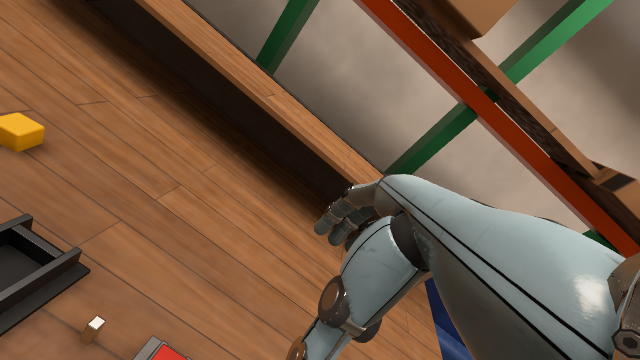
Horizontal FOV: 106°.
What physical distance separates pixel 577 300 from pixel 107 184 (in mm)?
814

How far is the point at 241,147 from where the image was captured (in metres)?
1.11

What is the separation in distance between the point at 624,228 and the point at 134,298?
2.71m

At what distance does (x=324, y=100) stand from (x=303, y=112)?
164.4 centimetres

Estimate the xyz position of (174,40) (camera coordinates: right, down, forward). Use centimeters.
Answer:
(-66.2, -63.4, 110.4)

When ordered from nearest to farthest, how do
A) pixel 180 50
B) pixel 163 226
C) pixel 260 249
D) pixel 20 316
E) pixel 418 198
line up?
pixel 418 198 → pixel 20 316 → pixel 163 226 → pixel 260 249 → pixel 180 50

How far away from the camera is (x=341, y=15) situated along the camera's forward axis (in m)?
2.22

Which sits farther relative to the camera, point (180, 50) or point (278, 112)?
point (180, 50)

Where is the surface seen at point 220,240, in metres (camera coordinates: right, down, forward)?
(-0.290, 0.177, 0.708)

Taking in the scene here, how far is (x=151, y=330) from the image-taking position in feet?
1.56

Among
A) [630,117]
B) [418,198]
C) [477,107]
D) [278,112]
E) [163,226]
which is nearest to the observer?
[418,198]

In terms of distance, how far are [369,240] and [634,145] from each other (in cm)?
351.1

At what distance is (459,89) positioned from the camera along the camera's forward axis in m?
1.48

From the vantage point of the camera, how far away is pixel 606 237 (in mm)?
1665

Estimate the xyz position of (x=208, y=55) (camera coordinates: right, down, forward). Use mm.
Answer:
(-365, -408, 794)

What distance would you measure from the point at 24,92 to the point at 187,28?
47.4cm

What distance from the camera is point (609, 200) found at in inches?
54.90

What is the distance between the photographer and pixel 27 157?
1.775 ft

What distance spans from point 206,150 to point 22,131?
0.46m

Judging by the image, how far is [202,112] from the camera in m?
1.10

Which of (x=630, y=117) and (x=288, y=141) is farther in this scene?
(x=630, y=117)

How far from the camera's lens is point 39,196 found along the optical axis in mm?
507

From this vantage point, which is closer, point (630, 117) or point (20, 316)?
point (20, 316)
